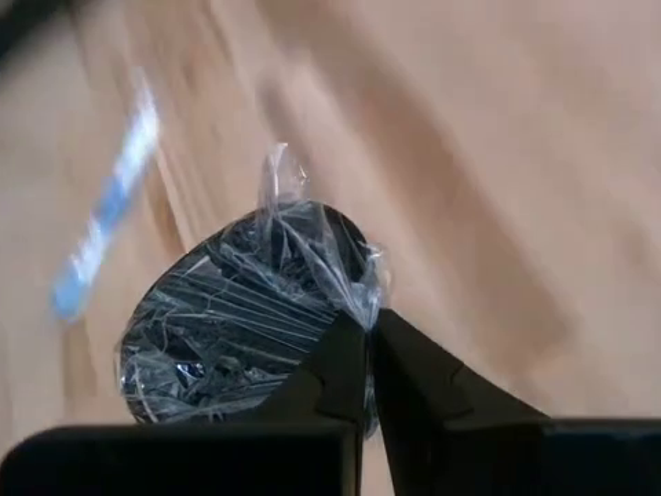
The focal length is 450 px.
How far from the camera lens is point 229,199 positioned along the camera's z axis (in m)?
0.279

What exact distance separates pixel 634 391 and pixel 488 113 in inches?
5.60

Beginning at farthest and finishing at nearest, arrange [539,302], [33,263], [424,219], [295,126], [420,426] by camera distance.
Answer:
[33,263] → [295,126] → [424,219] → [539,302] → [420,426]

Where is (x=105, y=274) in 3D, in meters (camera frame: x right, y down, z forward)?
(-0.155, 0.018, 0.305)

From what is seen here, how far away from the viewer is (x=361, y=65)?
10.43 inches

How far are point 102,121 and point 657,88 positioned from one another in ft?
1.173

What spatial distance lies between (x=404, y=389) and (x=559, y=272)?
15.4 cm

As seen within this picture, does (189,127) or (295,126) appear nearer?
(295,126)

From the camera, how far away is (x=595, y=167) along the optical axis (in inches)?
7.94

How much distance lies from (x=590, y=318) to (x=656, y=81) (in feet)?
0.370

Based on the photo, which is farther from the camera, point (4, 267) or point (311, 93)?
point (4, 267)

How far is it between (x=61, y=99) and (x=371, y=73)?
277 mm

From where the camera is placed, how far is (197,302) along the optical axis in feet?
0.414

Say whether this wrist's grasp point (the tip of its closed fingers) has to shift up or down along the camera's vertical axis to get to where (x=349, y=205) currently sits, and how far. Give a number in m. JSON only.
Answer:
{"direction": "up", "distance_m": 0.042}

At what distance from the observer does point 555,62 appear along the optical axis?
0.220 meters

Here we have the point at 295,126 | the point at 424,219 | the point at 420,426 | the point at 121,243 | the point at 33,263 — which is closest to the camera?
the point at 420,426

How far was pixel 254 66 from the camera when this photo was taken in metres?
0.298

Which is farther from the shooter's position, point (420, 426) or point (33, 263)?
point (33, 263)

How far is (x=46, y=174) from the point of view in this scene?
356mm

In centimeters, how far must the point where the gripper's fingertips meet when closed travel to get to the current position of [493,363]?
11.4

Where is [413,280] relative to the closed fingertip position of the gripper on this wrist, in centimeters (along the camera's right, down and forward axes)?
(3.1, -0.2, 11.3)

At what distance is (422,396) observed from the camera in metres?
0.065

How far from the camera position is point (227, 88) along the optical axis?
30.3 cm

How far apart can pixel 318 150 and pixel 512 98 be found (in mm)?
108

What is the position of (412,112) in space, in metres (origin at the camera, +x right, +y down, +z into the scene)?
(0.045, -0.075, 0.244)

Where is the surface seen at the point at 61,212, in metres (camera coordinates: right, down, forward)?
(-0.206, -0.027, 0.337)

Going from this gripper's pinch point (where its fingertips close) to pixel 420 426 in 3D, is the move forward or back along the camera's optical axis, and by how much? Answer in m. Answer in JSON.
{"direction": "back", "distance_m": 0.044}
